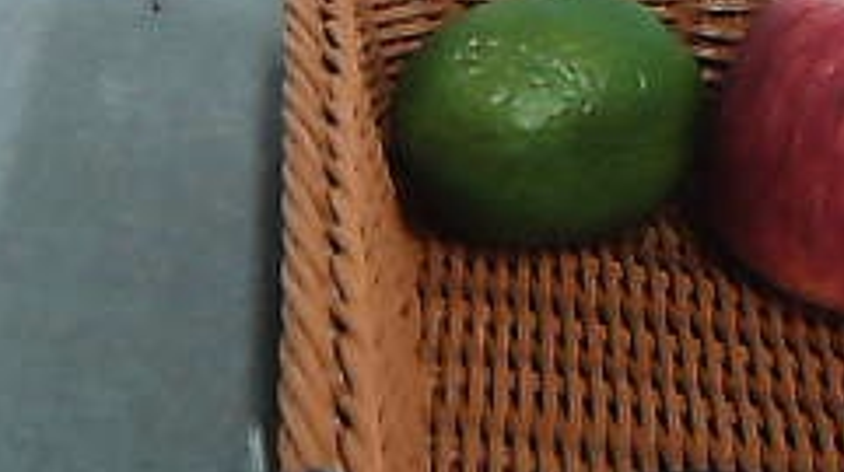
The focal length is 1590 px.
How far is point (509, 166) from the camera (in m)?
0.34
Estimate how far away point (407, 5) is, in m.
0.40
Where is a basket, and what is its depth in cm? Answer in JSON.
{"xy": [467, 386], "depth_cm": 32.4}
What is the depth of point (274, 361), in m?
0.34
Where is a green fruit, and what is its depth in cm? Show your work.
Position in the image: (544, 110)
Edges: (393, 117), (695, 117)
Span in the image = 695 - 393 = 302 px
Physical span ≈ 6.9 cm
Depth = focal length * physical span / span in the image = 1590 * 6.9 / 302 = 36.3 cm
